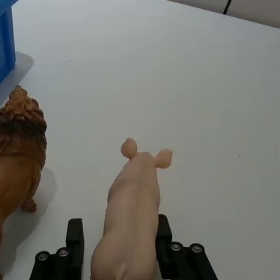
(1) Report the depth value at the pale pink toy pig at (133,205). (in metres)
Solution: ~0.152 metres.
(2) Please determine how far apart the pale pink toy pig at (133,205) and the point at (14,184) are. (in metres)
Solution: ~0.061 metres.
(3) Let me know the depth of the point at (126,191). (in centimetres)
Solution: ~15.5 centimetres.
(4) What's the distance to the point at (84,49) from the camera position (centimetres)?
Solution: ~32.4 centimetres.
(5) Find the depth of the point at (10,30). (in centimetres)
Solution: ~24.4 centimetres.
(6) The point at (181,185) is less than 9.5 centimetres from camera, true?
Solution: No.
